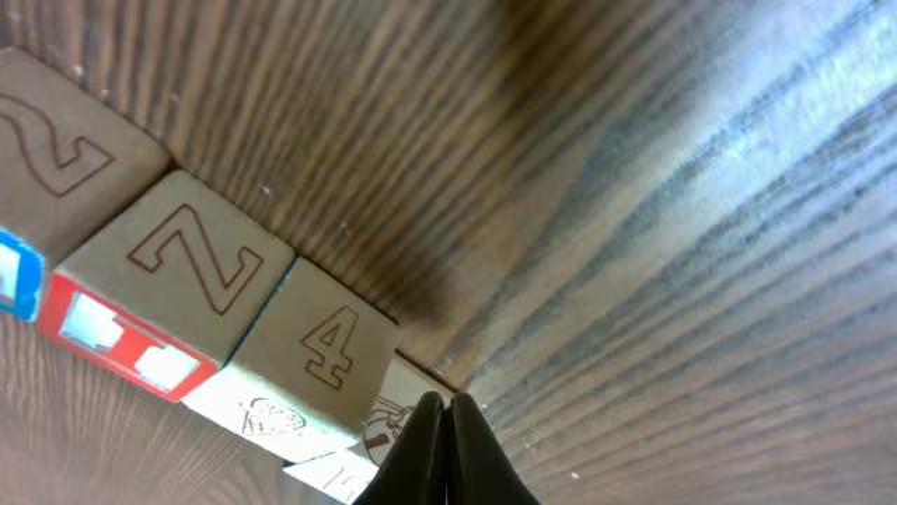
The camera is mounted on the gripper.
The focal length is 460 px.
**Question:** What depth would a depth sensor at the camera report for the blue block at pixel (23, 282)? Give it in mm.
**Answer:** Depth: 76 mm.

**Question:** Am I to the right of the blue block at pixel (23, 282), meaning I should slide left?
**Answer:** yes

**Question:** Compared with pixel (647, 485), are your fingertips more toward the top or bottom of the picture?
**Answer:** The fingertips are nearer the top of the picture than pixel (647, 485).

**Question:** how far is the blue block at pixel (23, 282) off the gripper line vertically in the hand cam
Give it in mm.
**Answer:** Move 35 mm up.

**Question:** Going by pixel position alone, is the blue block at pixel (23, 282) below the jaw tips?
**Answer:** No.

